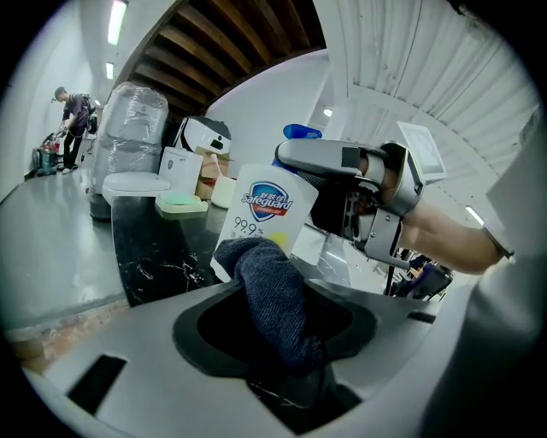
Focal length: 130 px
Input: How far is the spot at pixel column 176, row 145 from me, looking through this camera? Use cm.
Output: 101.2 centimeters.
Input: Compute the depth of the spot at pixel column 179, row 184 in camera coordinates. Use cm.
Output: 80.2 centimeters.
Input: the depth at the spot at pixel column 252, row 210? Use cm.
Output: 12.6 centimeters.
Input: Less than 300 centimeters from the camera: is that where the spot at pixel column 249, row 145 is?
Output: Yep.
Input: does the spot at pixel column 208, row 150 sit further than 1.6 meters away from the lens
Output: Nope.
